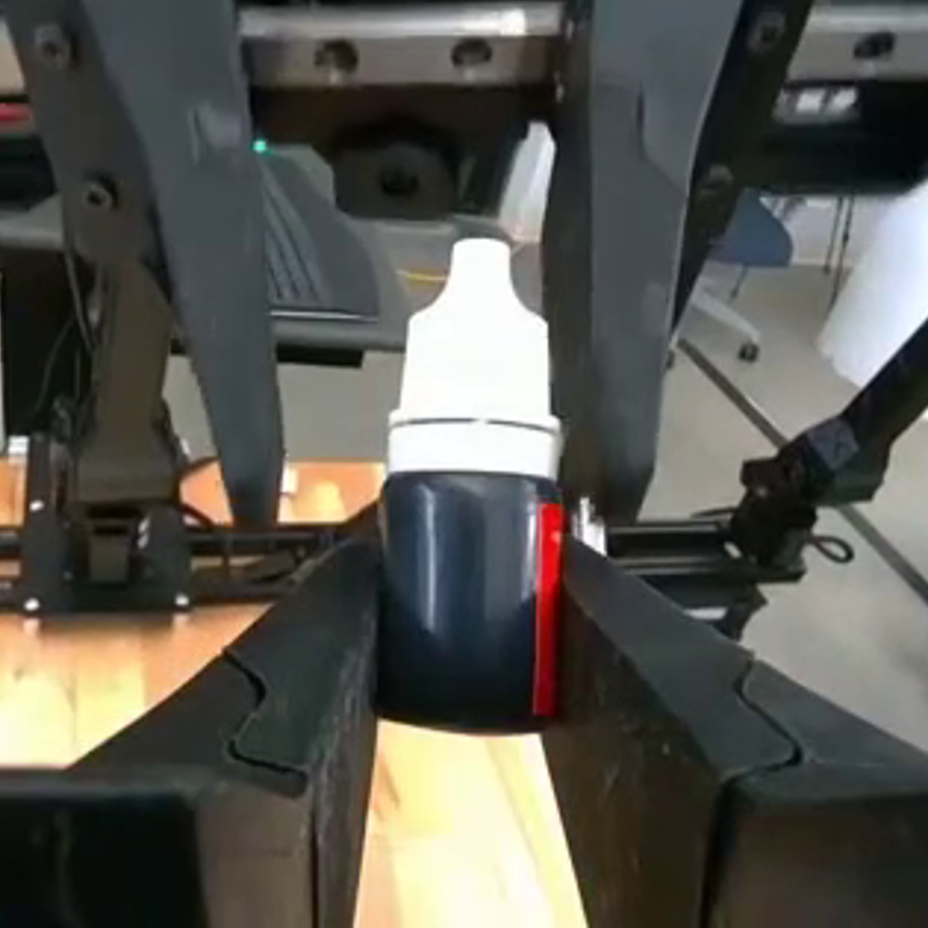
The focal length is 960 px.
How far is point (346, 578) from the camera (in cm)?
9.1
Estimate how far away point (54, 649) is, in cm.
67.3
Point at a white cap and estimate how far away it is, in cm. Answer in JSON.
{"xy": [472, 425], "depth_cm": 9.8}
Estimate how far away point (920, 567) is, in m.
2.365
